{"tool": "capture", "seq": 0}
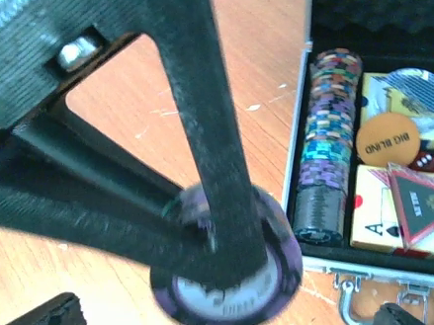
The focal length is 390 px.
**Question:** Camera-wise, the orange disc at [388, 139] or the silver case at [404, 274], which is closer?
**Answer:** The silver case

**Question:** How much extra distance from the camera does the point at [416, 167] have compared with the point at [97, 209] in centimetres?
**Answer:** 23.6 cm

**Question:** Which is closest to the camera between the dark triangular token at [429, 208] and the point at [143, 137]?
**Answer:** The dark triangular token at [429, 208]

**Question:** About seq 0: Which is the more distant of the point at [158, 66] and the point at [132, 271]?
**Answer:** The point at [158, 66]

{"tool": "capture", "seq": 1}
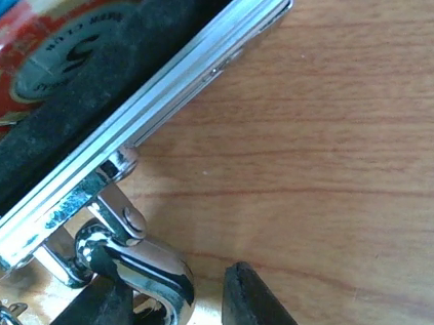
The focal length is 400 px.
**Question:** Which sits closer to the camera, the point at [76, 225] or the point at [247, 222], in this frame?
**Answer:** The point at [76, 225]

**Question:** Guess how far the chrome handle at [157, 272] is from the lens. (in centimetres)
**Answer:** 7.8 cm

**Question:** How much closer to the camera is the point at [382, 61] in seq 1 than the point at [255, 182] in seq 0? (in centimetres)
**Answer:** 26.8 cm

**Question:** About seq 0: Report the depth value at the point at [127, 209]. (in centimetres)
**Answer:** 8.0 cm

